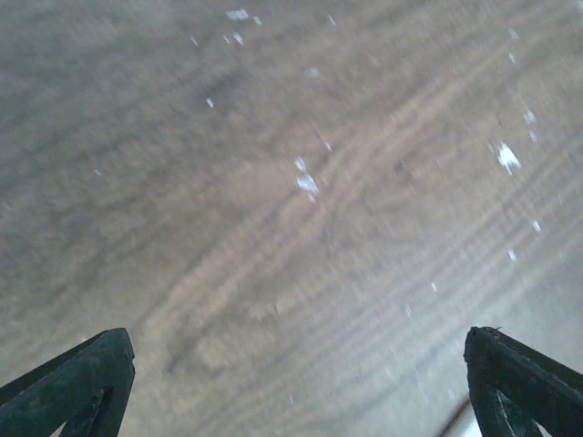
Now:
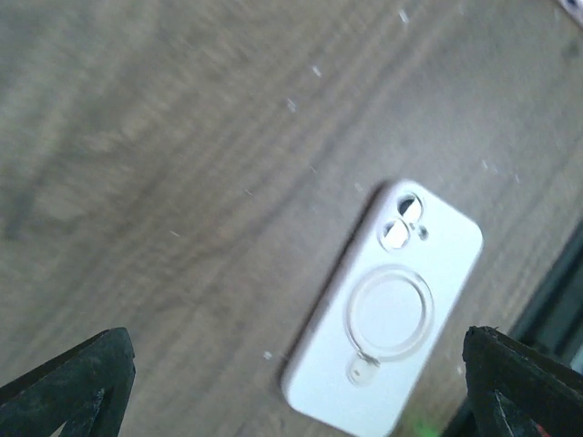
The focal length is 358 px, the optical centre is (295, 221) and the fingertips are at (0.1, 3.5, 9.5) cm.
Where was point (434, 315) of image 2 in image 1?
out of view
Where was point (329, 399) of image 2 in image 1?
out of view
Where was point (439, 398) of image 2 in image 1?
out of view
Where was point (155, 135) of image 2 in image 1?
[298, 313]
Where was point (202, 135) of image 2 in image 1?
[334, 321]
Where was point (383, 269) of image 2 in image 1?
out of view
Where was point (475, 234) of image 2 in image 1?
out of view
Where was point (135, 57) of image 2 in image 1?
[299, 251]
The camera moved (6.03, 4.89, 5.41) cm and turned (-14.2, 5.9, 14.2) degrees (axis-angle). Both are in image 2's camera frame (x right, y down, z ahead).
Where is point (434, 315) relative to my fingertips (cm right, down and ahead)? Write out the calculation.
Match in image 1: out of view, so can't triangulate
Estimated depth ≈ 22.3 cm
Right of the camera = (x - centre x) × depth / focal length = (434 - 295) × 22.3 / 358 = 8.7 cm
Down from the camera = (y - centre y) × depth / focal length = (315 - 221) × 22.3 / 358 = 5.9 cm
Offset = (right, down, depth) - fingertips = (8.7, 5.9, 22.3) - (0.1, 3.5, 9.5) = (8.6, 2.4, 12.8) cm
Between the fingers? no
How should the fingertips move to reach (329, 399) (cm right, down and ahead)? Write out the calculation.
Match in image 1: out of view, so can't triangulate
Estimated depth ≈ 20.8 cm
Right of the camera = (x - centre x) × depth / focal length = (329 - 295) × 20.8 / 358 = 2.0 cm
Down from the camera = (y - centre y) × depth / focal length = (399 - 221) × 20.8 / 358 = 10.3 cm
Offset = (right, down, depth) - fingertips = (2.0, 10.3, 20.8) - (0.1, 3.5, 9.5) = (1.9, 6.8, 11.3) cm
Between the fingers? no
